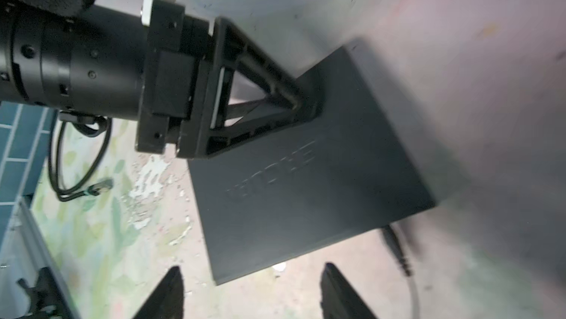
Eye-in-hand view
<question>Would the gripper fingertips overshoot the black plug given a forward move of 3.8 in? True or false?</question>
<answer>True.</answer>
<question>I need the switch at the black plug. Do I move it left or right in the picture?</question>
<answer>right</answer>
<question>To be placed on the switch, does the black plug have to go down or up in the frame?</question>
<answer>up</answer>
